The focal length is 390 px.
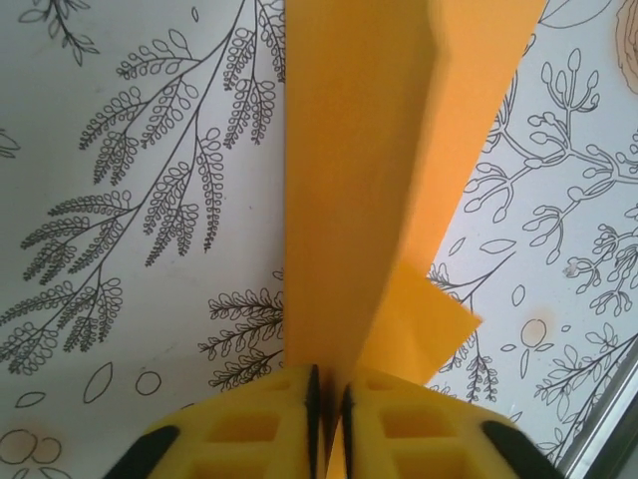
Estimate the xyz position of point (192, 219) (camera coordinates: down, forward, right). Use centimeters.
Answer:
(-0.5, 9.3, -3.1)

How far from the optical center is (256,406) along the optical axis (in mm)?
71

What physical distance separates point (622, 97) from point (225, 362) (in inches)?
5.37

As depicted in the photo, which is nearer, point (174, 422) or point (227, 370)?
point (174, 422)

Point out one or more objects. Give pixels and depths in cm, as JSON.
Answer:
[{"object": "folded orange paper", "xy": [359, 150], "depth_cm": 9.2}]

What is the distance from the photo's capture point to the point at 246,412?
0.070 m

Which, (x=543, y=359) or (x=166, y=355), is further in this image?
(x=543, y=359)

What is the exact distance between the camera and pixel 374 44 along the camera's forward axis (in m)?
0.092

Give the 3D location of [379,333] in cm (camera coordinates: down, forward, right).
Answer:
(2.3, 9.7, 1.4)

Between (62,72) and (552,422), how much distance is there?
167 mm

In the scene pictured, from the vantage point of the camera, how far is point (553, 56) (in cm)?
10.8

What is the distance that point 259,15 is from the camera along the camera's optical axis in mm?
90

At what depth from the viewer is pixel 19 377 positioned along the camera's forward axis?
0.089 m

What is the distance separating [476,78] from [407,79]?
0.021 m

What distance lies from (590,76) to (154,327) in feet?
0.452

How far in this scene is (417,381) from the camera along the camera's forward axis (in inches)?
3.97

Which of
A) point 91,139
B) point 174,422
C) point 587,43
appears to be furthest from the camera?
point 587,43

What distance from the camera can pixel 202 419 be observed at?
6.6 cm
